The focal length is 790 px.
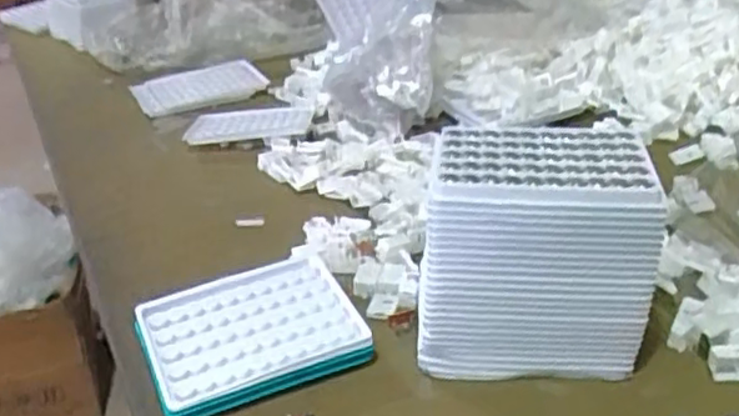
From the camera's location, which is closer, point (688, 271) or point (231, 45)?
point (688, 271)

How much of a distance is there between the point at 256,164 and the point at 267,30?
38.5cm

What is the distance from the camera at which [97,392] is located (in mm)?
1369

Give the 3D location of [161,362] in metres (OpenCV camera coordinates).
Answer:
(-0.128, 0.095, 0.482)

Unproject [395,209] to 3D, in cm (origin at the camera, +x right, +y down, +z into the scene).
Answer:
(2.1, 0.1, 65.1)

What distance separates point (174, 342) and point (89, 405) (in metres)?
0.98

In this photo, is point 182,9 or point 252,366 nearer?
point 252,366

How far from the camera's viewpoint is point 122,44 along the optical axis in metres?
1.01

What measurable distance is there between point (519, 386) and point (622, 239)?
11.1 centimetres

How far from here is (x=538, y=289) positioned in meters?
0.47

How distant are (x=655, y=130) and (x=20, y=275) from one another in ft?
3.34

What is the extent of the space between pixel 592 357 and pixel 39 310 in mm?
1050

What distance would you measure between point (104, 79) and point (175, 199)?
0.36m

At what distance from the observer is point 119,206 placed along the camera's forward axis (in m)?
0.70

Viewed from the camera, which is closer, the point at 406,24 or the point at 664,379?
the point at 664,379

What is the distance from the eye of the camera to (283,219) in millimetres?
669

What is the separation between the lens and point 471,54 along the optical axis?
887 mm

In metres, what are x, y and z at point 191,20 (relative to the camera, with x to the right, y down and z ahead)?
(-0.244, -0.257, 1.066)

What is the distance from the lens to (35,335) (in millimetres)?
1293

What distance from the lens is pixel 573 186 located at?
443 mm

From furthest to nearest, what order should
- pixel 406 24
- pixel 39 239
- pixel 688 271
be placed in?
pixel 39 239, pixel 406 24, pixel 688 271

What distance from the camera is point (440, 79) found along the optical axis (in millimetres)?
864

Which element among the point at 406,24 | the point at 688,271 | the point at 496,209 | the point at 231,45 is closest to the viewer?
the point at 496,209
